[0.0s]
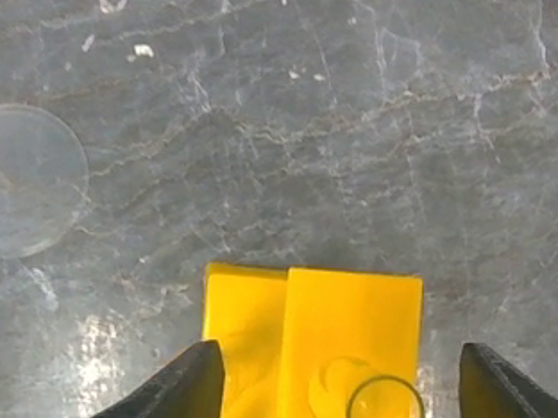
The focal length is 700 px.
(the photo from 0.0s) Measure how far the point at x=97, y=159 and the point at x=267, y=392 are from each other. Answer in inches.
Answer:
4.7
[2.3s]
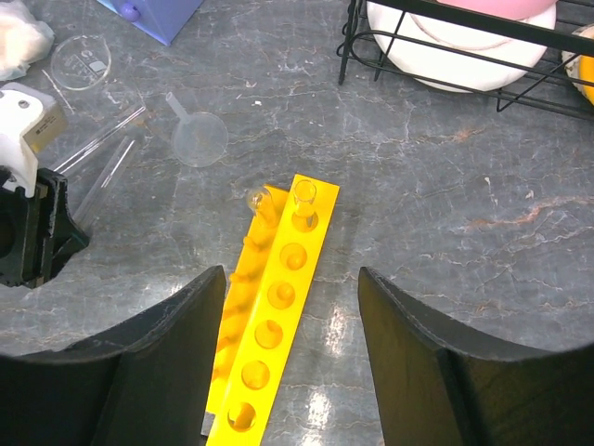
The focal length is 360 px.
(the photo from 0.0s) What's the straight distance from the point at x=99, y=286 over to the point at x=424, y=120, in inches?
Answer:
6.0
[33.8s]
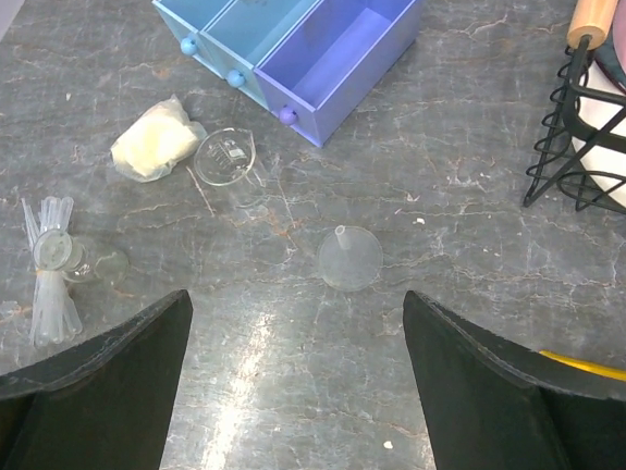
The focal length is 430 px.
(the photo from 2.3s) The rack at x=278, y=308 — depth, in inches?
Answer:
11.2
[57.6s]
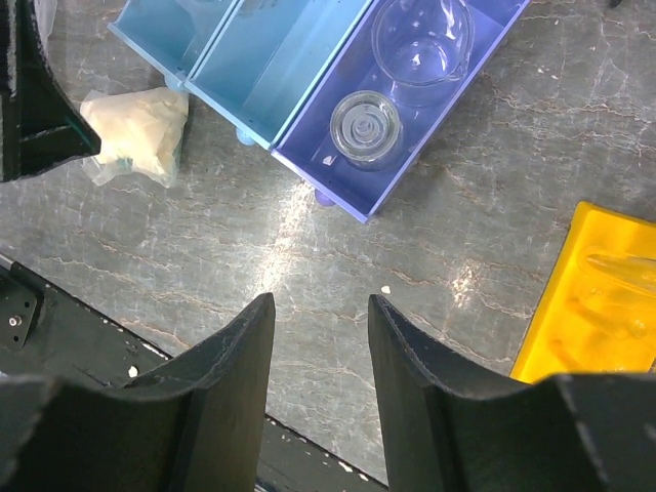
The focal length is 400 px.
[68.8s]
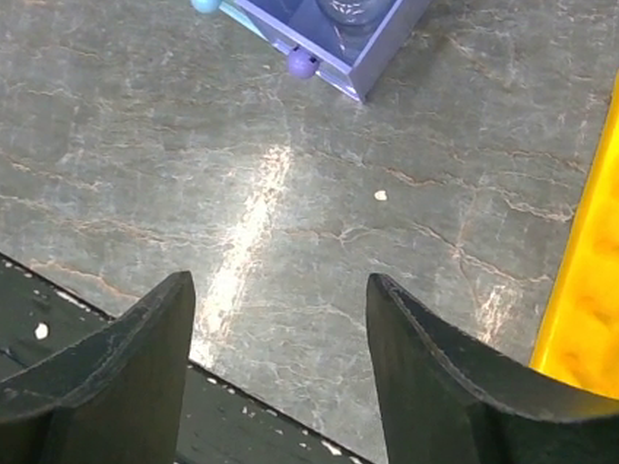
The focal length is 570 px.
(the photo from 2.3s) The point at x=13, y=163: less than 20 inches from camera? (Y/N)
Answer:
Y
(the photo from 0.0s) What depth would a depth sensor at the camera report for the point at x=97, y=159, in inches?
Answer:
11.9
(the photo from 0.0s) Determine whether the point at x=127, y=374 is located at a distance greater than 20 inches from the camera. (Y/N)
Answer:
N
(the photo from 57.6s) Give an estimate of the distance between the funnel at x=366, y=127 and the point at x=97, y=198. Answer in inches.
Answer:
11.3
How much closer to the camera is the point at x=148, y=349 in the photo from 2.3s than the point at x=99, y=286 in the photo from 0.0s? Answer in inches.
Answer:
8.7
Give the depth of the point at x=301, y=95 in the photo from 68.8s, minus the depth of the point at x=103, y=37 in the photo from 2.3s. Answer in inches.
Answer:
-2.4
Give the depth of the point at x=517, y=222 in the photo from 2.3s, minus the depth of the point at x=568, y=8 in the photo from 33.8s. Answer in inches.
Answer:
-2.6
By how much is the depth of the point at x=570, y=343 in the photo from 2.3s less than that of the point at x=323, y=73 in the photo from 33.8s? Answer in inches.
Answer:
4.0
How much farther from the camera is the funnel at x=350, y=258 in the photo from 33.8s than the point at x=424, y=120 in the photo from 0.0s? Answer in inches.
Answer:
4.6
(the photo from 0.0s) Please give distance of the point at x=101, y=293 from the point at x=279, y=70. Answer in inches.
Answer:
4.7
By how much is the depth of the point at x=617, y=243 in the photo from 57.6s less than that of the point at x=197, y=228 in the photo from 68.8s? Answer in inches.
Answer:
4.5
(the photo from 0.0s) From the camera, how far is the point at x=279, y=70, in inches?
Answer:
11.9
